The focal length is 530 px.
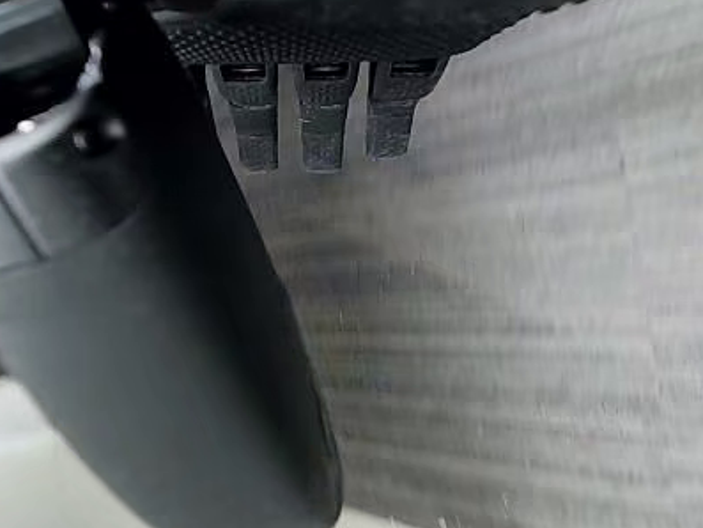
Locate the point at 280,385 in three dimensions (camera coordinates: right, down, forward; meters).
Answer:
(-0.009, 0.015, 0.065)

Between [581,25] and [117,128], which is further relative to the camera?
[581,25]

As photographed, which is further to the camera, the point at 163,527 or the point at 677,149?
the point at 677,149

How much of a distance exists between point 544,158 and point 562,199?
0.05 meters

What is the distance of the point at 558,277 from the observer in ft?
1.98

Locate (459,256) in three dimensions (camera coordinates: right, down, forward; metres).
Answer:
(0.129, -0.011, 0.664)

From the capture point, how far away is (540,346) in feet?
2.04

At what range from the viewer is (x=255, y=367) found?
0.06 meters

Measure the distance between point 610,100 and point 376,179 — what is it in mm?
284

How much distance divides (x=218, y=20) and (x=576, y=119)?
1.923ft

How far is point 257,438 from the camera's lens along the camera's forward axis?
0.07 m

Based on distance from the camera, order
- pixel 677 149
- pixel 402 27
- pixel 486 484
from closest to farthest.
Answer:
pixel 402 27 < pixel 677 149 < pixel 486 484

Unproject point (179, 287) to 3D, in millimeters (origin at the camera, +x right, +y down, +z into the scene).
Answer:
(-17, 2, 51)

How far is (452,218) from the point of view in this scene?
0.66 metres

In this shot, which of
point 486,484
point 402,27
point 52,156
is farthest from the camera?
point 486,484

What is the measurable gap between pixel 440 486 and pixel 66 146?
73.4 cm

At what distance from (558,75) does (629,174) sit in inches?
5.00

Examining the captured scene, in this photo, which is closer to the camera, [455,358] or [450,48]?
[450,48]

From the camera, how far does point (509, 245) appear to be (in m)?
0.63

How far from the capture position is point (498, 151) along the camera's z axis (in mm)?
626

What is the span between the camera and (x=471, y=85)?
0.64 metres

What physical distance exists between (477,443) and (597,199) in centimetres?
31.2

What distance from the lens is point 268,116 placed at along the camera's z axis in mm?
138
